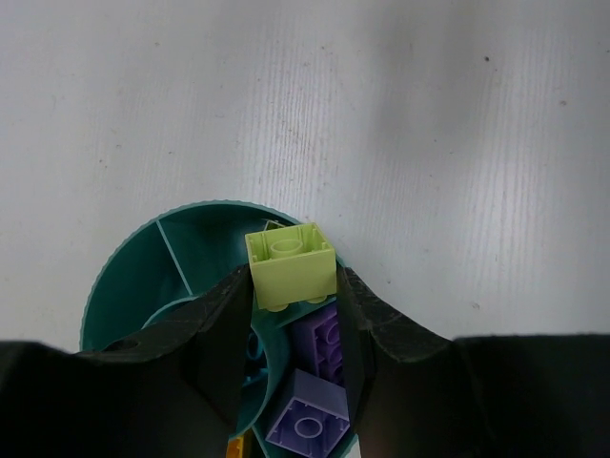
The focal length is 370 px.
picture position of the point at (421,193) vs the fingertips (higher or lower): higher
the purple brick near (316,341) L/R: right
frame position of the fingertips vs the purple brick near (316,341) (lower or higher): higher
